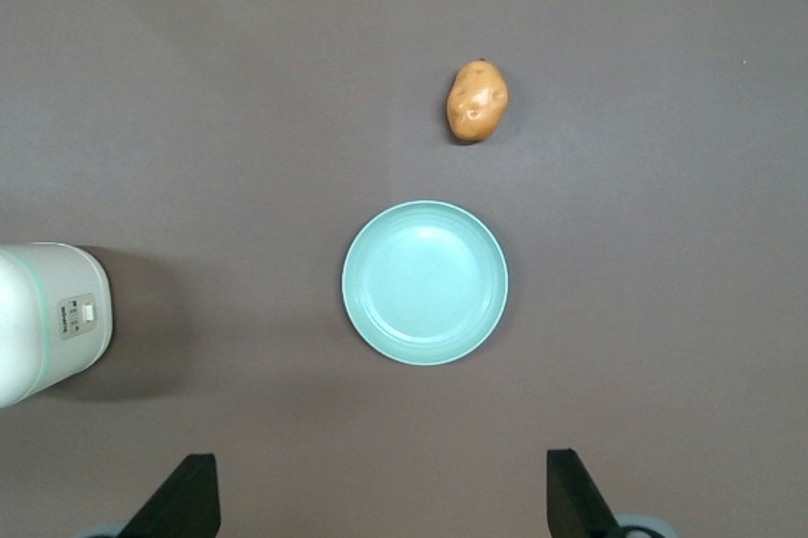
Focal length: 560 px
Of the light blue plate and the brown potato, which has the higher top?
the brown potato
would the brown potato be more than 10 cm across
no
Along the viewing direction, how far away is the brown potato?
approx. 62.7 cm
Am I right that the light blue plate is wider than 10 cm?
yes
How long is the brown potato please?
approx. 9.1 cm
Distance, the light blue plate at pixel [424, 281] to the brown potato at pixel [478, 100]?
approx. 22.3 cm
